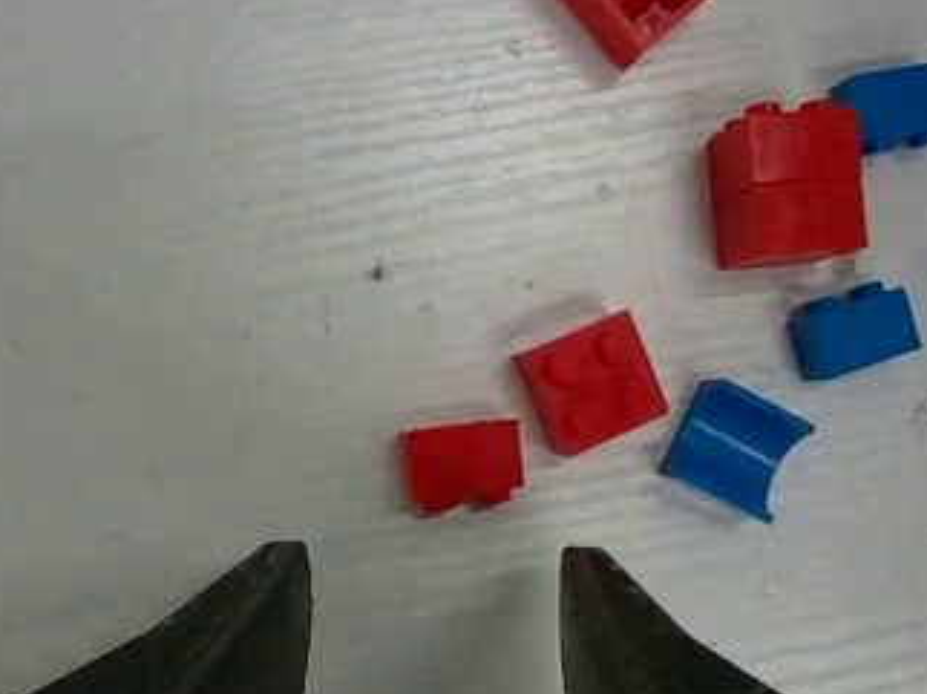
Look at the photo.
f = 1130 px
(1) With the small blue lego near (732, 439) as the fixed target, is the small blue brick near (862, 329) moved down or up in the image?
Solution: Down
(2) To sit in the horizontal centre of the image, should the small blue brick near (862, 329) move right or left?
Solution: Left
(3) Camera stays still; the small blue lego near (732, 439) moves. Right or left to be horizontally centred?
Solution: Left
